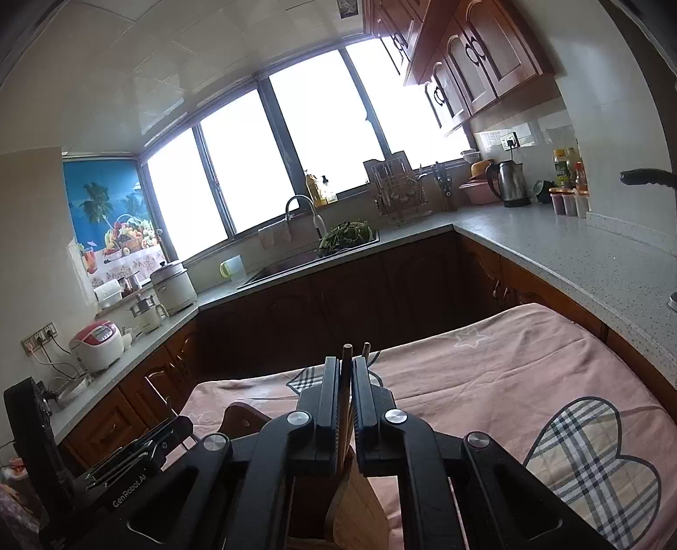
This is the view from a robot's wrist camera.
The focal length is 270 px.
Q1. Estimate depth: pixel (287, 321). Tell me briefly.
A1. In camera coordinates, pixel (287, 321) has a depth of 1.36 meters.

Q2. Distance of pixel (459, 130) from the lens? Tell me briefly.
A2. The range from the camera to pixel (459, 130) is 1.61 meters.

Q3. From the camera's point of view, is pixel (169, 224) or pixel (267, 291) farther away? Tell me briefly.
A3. Of pixel (267, 291) and pixel (169, 224), the more remote from the camera is pixel (169, 224).

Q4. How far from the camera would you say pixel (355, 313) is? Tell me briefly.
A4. The depth of pixel (355, 313) is 1.31 meters.

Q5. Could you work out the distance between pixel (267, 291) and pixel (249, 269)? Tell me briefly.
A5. The direct distance between pixel (267, 291) and pixel (249, 269) works out to 0.66 meters.

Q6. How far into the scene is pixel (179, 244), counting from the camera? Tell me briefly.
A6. From where the picture was taken, pixel (179, 244) is about 2.15 meters away.

